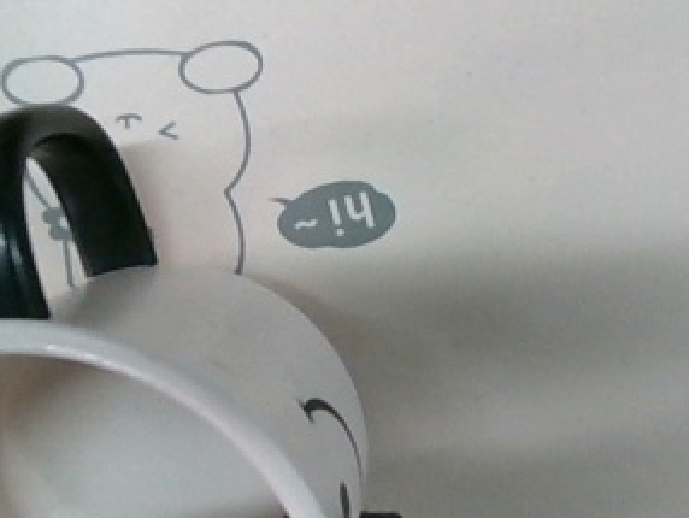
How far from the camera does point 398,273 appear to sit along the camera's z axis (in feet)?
0.746

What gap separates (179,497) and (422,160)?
0.097m

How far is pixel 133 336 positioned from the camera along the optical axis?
143 mm

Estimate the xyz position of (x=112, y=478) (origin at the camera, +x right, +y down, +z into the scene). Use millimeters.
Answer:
(-51, 49, 213)

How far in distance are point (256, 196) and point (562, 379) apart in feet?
0.291

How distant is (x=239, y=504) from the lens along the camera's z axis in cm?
22.2

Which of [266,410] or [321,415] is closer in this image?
[266,410]

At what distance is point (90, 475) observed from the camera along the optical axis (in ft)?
0.695

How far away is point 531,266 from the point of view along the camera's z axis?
0.753 ft

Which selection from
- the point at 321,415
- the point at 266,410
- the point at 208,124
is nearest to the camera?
the point at 266,410

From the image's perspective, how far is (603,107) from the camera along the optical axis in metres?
0.225

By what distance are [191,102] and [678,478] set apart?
0.508 ft

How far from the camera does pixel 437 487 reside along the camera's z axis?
0.771ft

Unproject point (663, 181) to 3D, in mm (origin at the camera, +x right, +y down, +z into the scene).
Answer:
(80, -19, 229)

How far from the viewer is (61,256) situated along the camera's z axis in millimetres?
221

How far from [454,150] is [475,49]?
25mm

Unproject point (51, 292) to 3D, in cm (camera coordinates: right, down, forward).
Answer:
(-6.8, 0.8, 22.2)

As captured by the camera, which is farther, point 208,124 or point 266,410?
point 208,124

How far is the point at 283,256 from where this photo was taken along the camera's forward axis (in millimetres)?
225

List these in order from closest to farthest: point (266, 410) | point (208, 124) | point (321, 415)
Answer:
point (266, 410) → point (321, 415) → point (208, 124)

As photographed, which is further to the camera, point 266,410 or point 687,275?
point 687,275

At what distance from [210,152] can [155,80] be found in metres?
0.021
